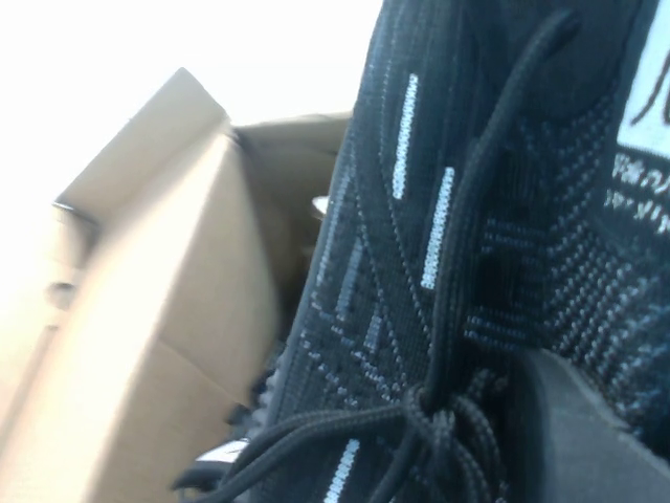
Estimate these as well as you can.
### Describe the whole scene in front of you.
A black knitted shoe with dark laces and pale stitched dashes fills the right side of my view, very close to the camera. Behind it on the left is an open brown cardboard box, somewhat blurred. The background beyond them is bright and washed out.

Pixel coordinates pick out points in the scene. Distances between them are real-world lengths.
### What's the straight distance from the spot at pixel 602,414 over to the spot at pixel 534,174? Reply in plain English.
I'd say 5.4 centimetres.

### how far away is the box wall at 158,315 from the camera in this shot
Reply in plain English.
Depth: 31.6 centimetres.

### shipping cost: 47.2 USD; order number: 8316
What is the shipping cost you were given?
The shipping cost is 47.2 USD.

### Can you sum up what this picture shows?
It shows a close-up of a dark, laced knit shoe with an open cardboard box behind it.

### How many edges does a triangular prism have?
Nine edges

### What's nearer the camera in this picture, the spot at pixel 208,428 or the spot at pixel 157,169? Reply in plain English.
the spot at pixel 208,428

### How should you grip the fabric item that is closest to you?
Gently but firmly, avoiding the loose laces

